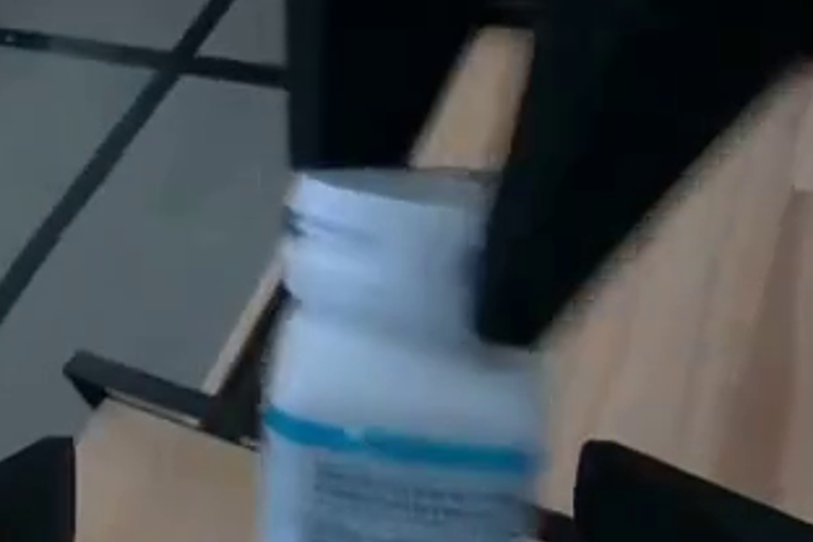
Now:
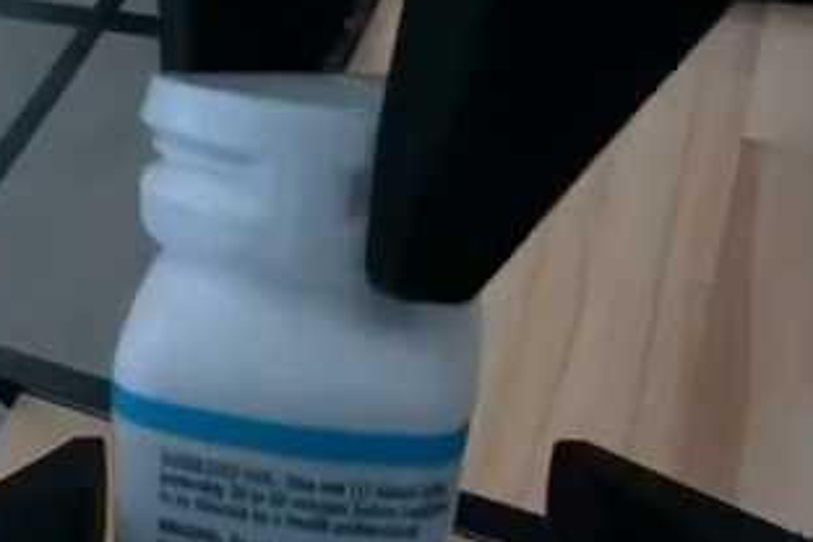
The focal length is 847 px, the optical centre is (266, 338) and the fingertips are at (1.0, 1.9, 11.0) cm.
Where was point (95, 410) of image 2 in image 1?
[177, 415]
